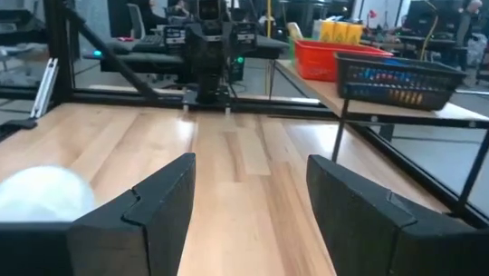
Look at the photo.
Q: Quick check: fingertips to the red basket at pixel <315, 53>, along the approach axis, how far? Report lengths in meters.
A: 0.416 meters
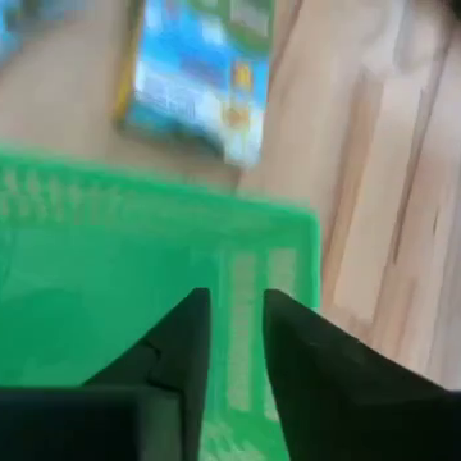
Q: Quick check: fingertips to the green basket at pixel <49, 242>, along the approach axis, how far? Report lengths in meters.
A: 0.072 meters
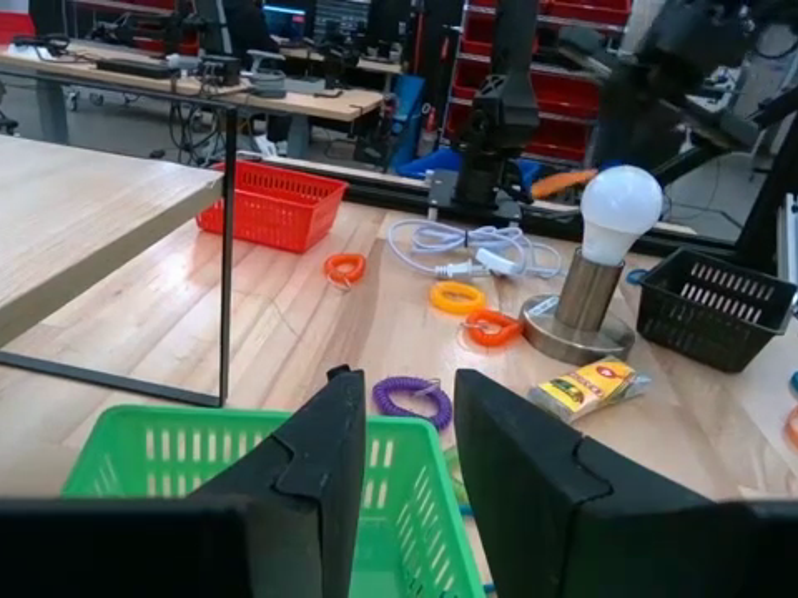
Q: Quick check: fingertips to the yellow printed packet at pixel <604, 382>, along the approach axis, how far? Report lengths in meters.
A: 0.251 meters
